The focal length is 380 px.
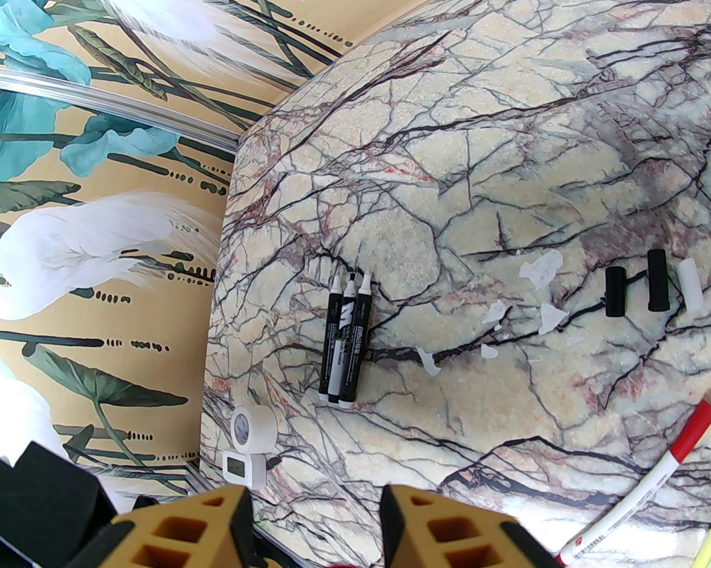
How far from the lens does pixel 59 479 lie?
0.073 m

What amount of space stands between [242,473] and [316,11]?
66.4cm

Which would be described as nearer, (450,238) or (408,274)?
(450,238)

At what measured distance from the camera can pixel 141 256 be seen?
654 mm

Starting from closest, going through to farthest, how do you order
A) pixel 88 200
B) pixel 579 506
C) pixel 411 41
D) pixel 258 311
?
pixel 579 506
pixel 411 41
pixel 258 311
pixel 88 200

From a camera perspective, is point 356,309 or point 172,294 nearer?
point 356,309

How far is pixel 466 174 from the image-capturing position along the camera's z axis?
31.0 centimetres

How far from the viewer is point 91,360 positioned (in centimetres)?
56.1

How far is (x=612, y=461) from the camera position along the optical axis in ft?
0.574

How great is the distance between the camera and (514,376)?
0.812 feet

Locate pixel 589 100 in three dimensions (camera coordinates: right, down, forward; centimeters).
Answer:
(19.1, -14.4, 22.4)

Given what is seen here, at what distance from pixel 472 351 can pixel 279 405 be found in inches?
10.67

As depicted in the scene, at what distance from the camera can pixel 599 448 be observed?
0.185 m

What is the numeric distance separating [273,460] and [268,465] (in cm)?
1.5

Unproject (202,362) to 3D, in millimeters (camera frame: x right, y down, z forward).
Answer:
(-312, 162, 721)

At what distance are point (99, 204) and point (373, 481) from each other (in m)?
0.679

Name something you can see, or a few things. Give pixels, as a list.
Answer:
- white cap (689, 285)

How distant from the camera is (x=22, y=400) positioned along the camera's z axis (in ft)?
1.467
